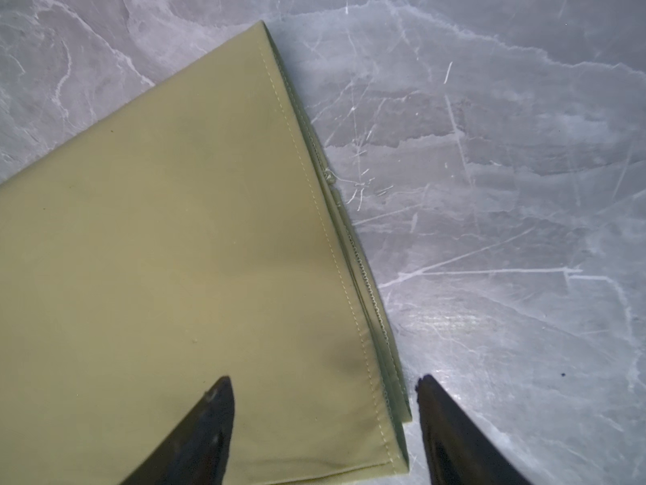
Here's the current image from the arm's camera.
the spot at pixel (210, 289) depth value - 176 mm
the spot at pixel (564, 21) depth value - 145 mm
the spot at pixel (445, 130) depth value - 157 mm
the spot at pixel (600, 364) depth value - 152 mm
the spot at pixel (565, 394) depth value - 156 mm
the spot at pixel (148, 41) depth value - 180 mm
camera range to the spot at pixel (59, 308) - 193 mm
